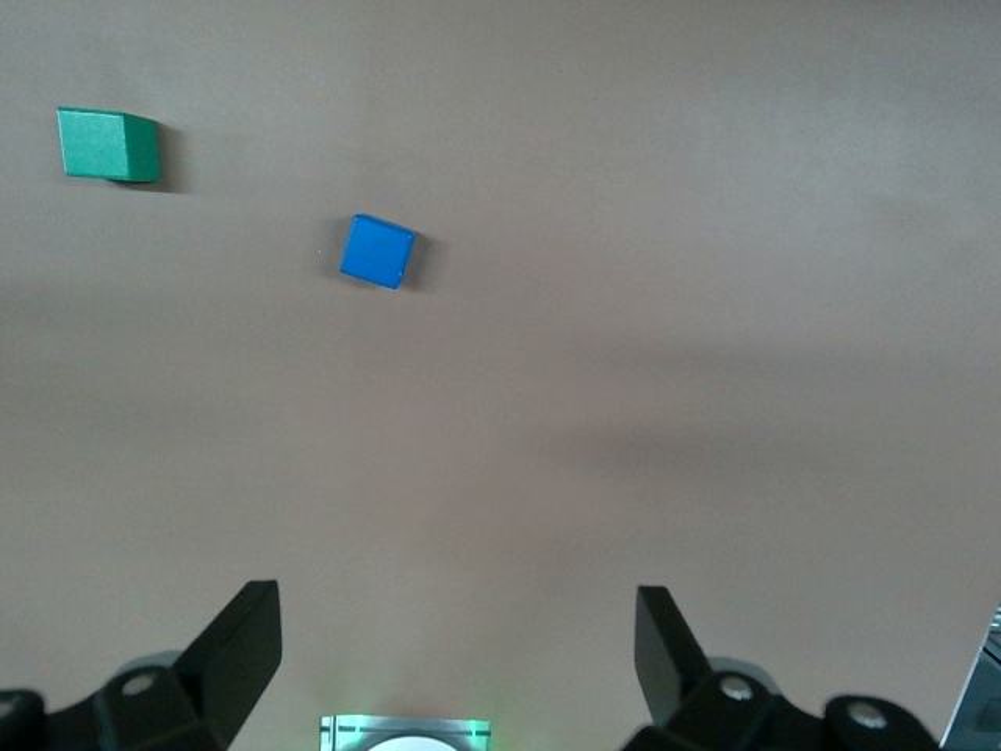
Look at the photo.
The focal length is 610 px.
Q1. Would a ruler show the blue cube at 377,251 as wider than 7 centimetres? Reply YES or NO.
A1. NO

Q2. From this vantage point, how far off is the blue cube at 377,251 in centimetres?
A2. 50.0 centimetres

